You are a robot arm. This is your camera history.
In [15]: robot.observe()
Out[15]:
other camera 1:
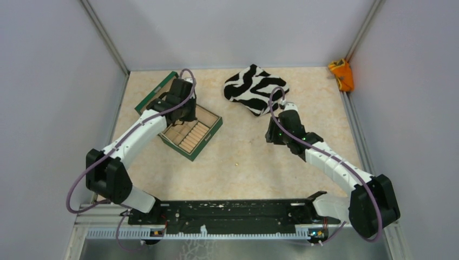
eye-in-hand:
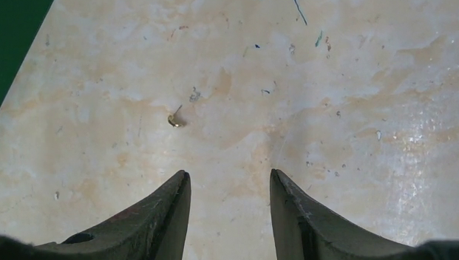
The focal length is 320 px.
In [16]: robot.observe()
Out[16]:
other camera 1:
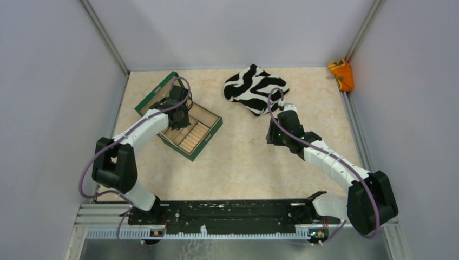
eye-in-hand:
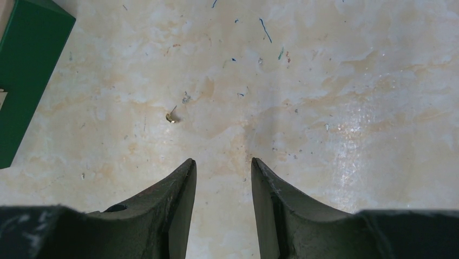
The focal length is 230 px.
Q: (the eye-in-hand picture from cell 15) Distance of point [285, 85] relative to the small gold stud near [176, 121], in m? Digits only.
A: 0.092
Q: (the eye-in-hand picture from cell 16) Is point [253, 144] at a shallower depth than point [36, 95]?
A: Yep
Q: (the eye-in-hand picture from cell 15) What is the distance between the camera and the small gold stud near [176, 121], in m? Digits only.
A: 0.262
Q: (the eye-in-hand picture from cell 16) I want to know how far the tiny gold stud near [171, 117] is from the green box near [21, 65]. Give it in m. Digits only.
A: 0.169
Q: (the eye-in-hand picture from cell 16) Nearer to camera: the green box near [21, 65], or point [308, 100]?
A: point [308, 100]
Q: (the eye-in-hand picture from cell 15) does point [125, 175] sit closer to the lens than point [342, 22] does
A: Nope
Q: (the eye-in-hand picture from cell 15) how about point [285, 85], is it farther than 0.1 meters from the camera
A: Yep
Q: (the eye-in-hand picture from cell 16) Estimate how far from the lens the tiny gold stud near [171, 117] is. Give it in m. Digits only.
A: 0.248
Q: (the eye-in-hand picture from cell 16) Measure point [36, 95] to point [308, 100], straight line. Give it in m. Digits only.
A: 0.316
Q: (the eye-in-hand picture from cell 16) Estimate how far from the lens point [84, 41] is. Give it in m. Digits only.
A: 0.264
